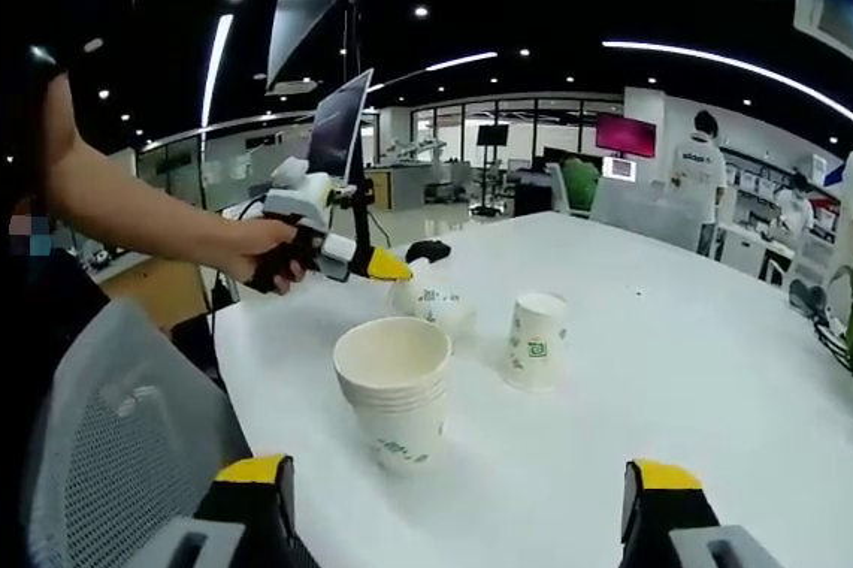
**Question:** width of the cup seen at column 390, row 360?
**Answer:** 59 mm.

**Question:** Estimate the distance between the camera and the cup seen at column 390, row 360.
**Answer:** 211 mm.

